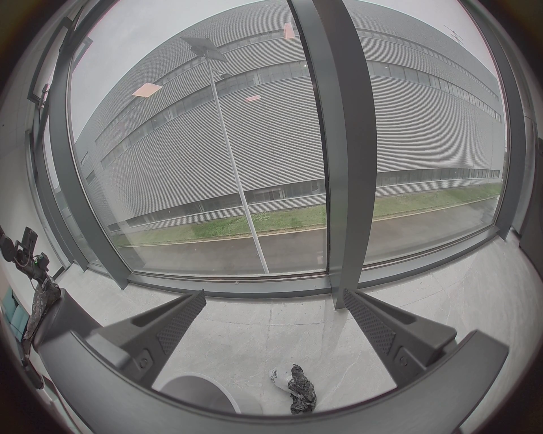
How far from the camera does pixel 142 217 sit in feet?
1.858

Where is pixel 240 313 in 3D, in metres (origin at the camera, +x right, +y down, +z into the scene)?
(-0.134, 0.413, 0.553)

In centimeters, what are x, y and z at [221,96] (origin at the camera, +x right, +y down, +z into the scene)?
(-14.0, -33.9, 32.5)

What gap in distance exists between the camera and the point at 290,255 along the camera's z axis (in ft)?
1.889

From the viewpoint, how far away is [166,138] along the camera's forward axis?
38.6cm

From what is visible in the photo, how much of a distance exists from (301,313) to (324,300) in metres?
0.107

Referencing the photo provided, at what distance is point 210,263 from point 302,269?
0.430m

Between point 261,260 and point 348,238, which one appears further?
point 261,260

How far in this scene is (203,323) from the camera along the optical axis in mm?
533

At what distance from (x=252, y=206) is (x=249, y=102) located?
314 mm

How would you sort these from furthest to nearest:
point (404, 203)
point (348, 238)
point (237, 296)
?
point (237, 296), point (404, 203), point (348, 238)

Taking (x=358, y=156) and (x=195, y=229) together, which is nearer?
(x=358, y=156)

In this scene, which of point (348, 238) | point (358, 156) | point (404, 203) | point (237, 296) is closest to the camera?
point (358, 156)

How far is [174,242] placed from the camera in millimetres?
618

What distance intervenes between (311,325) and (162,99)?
3.027 ft

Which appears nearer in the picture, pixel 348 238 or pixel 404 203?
pixel 348 238

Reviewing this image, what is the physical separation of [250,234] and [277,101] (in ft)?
1.444

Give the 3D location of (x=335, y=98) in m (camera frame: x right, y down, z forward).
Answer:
(0.118, -0.220, 0.212)

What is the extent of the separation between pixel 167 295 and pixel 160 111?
90.6 cm

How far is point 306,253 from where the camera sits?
0.560 meters

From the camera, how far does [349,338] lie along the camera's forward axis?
0.364 m

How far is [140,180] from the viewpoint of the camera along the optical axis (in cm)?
46.9

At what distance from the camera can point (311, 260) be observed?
1.892ft
